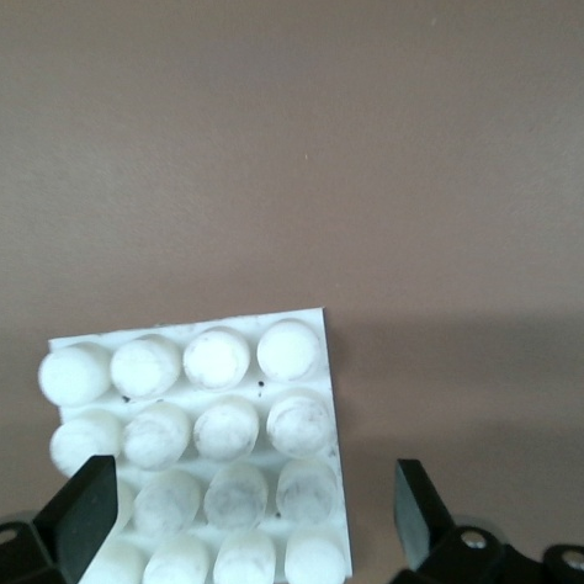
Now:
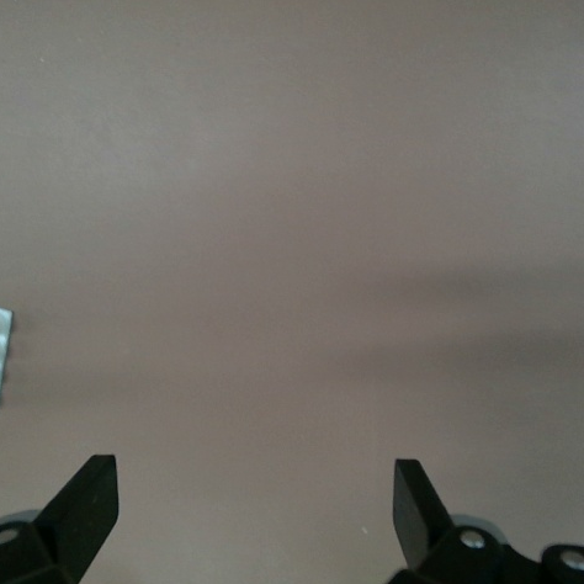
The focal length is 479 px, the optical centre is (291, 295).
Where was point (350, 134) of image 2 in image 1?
[236, 202]
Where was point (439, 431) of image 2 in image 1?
out of view
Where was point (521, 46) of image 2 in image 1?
out of view
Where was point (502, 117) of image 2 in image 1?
[566, 180]
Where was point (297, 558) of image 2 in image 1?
out of view
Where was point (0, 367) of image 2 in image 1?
out of view
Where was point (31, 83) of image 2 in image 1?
out of view
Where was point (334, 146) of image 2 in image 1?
[201, 224]
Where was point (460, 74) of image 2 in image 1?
[474, 86]
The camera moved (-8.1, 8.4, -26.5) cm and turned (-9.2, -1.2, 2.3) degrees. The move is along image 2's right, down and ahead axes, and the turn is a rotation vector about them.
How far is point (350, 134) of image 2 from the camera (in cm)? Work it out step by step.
Match in image 1: (236, 202)
Lens distortion: small
Without the rotation = (236, 202) rotated by (9.2, 1.2, -2.3) degrees = (238, 121)
Shift in x = 238 - 350 = -112 px
Pixels from centre = 238 - 291 = -53 px
Depth = (focal length × move right - pixels from centre × move ahead) / shift = (479 × (-8.1) - (-53) × (-26.5)) / (-112) = (-3879.9 - 1404.5) / (-112) = -5284.4 / (-112) = 47.2 cm
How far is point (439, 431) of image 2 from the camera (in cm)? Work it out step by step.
Match in image 1: out of view, so can't triangulate
Depth by eye ≈ 53.3 cm
